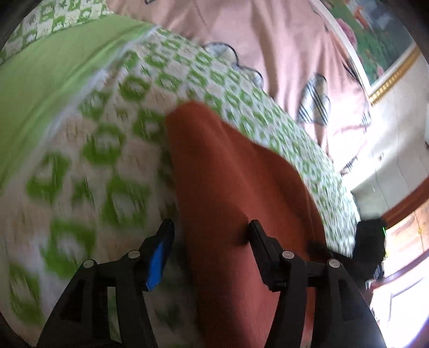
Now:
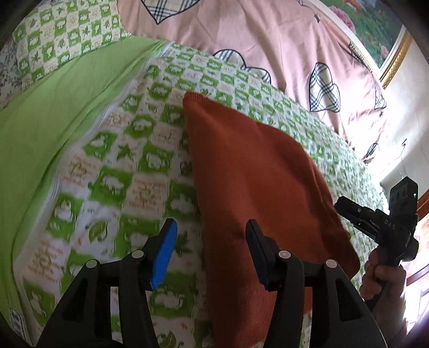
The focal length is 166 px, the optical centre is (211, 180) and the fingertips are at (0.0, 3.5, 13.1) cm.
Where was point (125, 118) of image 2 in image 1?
[83, 128]
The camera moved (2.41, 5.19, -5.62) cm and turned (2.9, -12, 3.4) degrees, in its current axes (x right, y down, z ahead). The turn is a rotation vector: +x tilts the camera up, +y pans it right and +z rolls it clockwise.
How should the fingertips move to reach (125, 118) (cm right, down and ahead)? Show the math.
Same point in image 1: (83, 128)
Lens distortion: too large to triangulate
Depth ≈ 20.3 cm
Right of the camera ≈ -12.2 cm
Down from the camera ≈ -8.9 cm
From the fingertips = (right, down, depth) − fingertips = (-12.2, -8.9, 20.3) − (0.0, 3.5, 13.1) = (-12.2, -12.4, 7.2) cm
Between the fingers? no
